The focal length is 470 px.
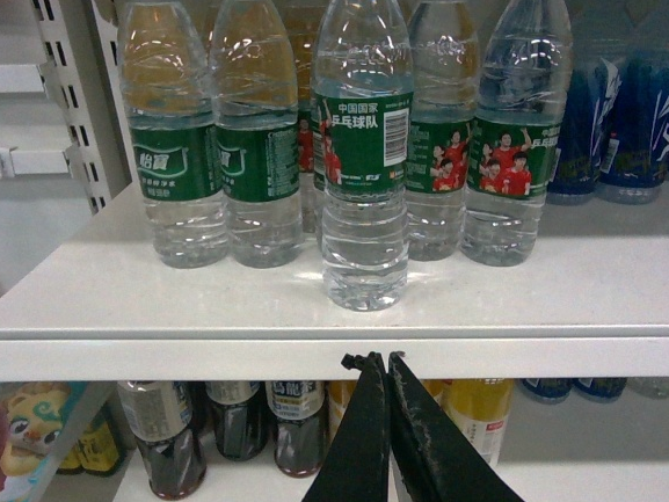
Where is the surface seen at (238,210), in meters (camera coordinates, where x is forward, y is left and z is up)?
(0.358, 0.074, 0.031)

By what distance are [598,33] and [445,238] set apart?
246 mm

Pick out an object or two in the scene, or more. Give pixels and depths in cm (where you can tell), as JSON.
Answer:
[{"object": "close neighbor bottles", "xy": [223, 137], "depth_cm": 33.5}, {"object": "water bottle", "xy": [362, 148]}]

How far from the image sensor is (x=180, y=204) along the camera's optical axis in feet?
1.159

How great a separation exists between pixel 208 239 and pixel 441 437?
331 mm

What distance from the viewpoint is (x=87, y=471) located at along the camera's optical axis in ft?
2.616

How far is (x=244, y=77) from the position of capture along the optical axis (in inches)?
12.45

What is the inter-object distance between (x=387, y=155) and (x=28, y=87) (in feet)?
1.587

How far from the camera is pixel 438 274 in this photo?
0.371m

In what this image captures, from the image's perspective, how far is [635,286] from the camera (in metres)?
0.353

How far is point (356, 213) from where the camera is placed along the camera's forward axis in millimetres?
291

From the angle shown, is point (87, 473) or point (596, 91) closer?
point (596, 91)

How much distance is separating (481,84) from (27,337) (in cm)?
36.4

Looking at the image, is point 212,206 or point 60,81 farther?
point 60,81

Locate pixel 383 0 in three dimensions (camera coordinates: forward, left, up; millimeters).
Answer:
(255, -27, 137)

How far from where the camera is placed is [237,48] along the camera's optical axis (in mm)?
312

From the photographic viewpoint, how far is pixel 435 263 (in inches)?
15.23

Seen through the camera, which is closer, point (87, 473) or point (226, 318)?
point (226, 318)
